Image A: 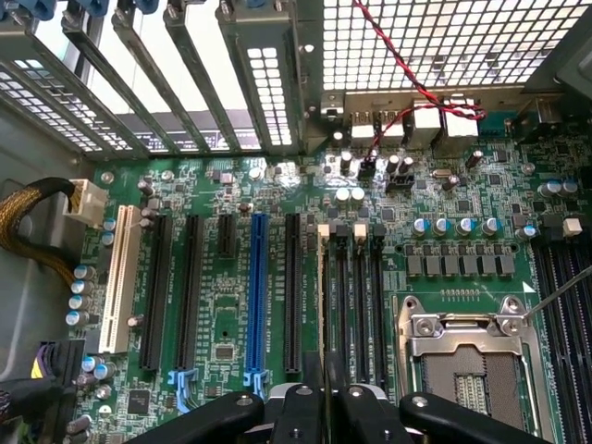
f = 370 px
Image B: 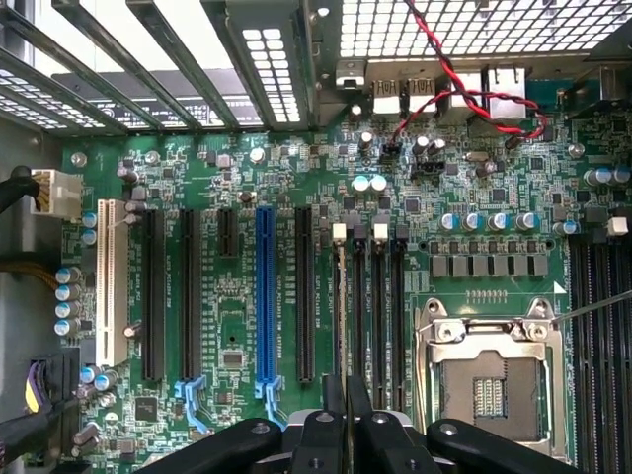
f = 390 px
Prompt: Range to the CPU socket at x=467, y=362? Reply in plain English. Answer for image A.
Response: The range from the camera to the CPU socket at x=467, y=362 is 0.197 m.

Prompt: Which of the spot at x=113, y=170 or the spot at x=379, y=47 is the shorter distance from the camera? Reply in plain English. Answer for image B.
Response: Of the spot at x=113, y=170 and the spot at x=379, y=47, nearest the camera position is the spot at x=379, y=47.

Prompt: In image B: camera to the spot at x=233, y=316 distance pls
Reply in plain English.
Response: The range from the camera to the spot at x=233, y=316 is 0.211 m.

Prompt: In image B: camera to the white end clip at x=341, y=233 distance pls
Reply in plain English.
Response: The image puts the white end clip at x=341, y=233 at a depth of 0.192 m.

